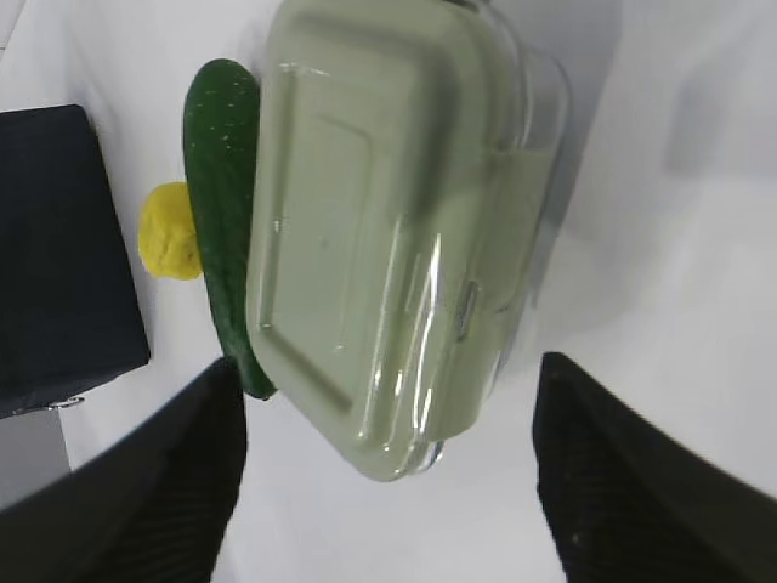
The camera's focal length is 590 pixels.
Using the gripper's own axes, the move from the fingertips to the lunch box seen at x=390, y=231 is 0 centimeters to the right, 2 centimeters up and 4 centimeters forward.
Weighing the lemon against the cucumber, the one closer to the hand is the cucumber.
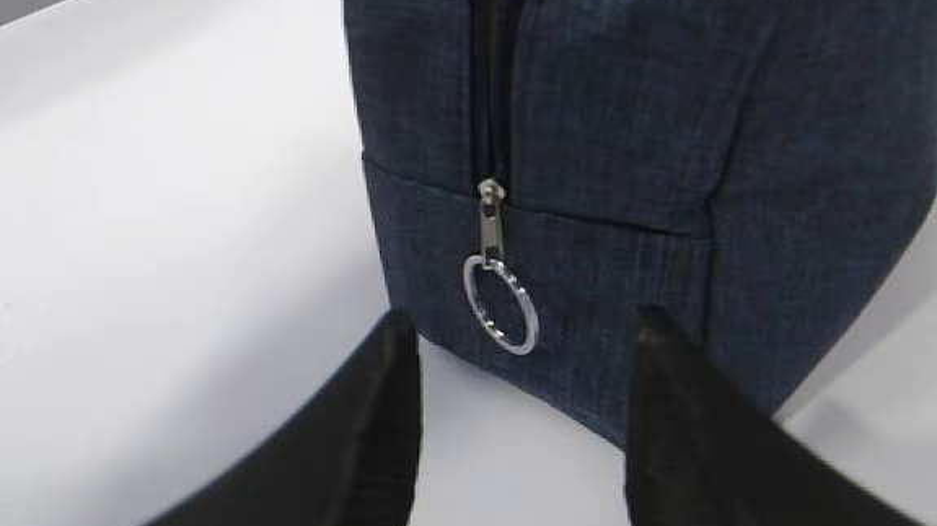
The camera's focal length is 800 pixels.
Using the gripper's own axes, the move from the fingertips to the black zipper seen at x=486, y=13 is 1 centimeter to the left, 4 centimeters up and 8 centimeters forward.
